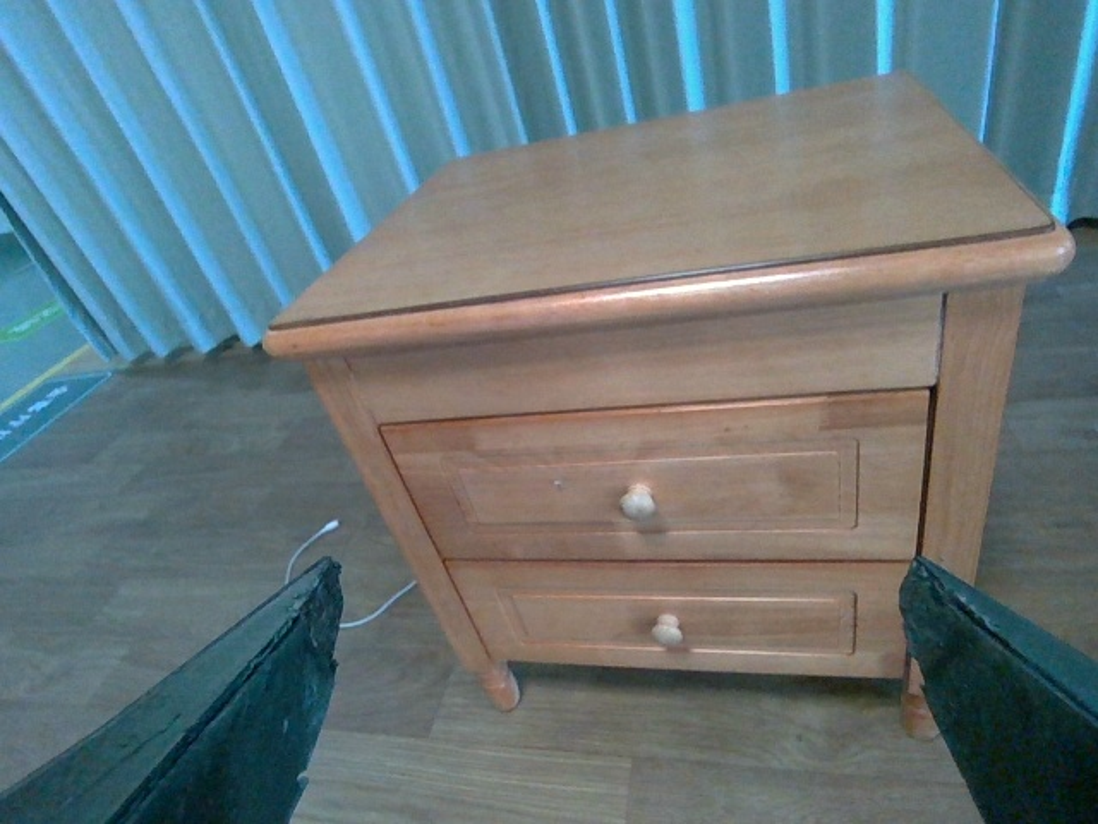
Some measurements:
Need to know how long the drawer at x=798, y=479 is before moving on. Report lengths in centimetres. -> Roughly 37 centimetres
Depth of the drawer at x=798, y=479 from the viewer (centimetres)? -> Roughly 46 centimetres
